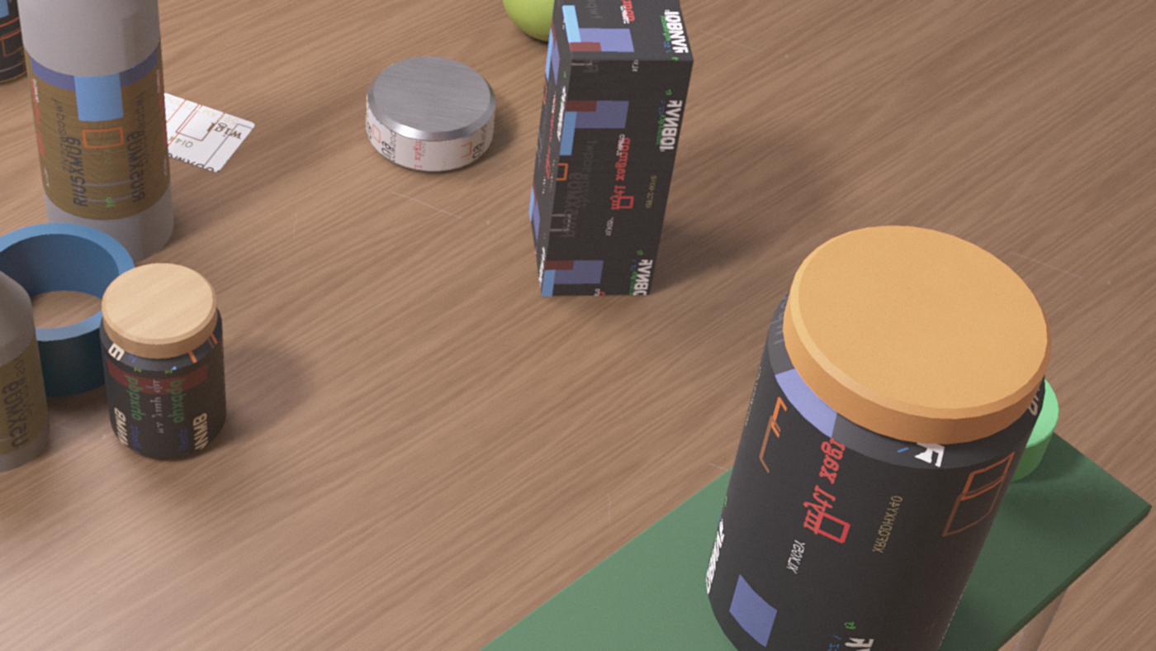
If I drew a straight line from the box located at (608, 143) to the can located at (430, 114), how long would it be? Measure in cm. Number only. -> 18.5
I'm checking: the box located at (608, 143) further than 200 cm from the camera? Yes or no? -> no
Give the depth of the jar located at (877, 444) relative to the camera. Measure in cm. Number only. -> 53.3
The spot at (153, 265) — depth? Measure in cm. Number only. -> 102.3
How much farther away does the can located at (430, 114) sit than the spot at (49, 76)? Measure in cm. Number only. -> 17.9
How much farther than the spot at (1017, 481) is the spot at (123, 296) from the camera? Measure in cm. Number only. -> 30.7
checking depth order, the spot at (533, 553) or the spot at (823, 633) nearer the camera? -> spot at (823, 633)
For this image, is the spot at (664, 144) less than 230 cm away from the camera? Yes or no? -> yes
